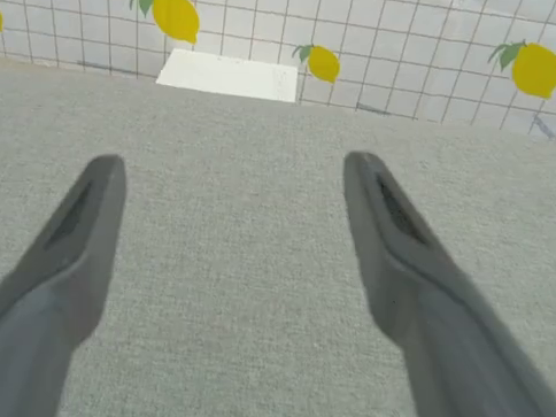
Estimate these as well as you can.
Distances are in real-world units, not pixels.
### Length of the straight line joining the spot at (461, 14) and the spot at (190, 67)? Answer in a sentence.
I get 430 millimeters.

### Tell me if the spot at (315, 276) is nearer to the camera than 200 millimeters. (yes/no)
no

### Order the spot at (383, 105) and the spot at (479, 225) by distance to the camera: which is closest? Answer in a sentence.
Pretty sure it's the spot at (479, 225).

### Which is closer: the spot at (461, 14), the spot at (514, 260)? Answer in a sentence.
Pretty sure it's the spot at (514, 260).

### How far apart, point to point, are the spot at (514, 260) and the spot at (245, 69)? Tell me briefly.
Estimated: 662 millimeters.

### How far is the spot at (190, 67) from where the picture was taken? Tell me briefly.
Roughly 902 millimeters from the viewpoint.

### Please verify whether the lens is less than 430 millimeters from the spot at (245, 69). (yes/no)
no

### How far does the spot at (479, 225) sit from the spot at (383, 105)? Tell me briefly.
Roughly 648 millimeters in a straight line.

